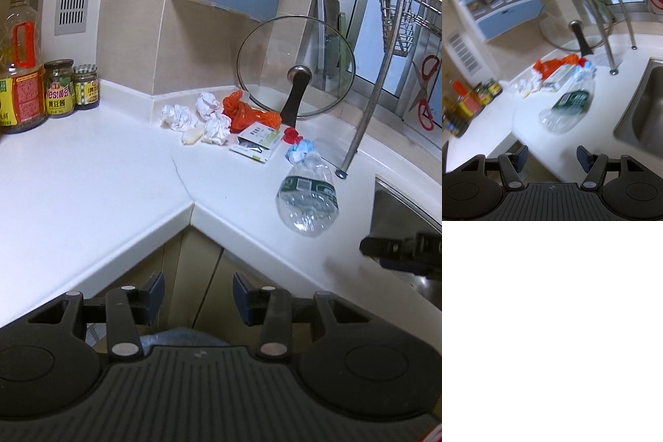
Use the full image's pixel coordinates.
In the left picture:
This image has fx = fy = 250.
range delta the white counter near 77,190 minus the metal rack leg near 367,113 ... -110 mm
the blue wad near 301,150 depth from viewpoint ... 461 mm
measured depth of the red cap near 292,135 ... 537 mm
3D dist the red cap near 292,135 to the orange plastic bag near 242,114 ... 138 mm
